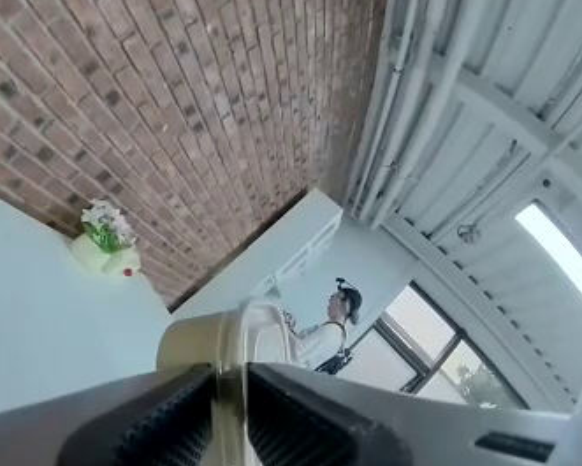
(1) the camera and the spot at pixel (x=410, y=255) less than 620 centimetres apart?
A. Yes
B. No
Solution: A
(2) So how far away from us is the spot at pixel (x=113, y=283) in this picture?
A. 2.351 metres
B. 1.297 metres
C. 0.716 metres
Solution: C
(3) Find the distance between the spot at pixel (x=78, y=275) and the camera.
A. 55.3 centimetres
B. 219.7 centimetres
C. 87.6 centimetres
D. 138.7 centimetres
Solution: A
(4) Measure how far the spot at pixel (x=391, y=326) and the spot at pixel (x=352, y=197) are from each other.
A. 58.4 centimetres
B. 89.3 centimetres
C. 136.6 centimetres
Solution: C
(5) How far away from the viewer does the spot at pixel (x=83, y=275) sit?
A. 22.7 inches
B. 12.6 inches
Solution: A
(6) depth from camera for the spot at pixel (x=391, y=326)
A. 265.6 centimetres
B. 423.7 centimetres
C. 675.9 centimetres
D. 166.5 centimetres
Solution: A
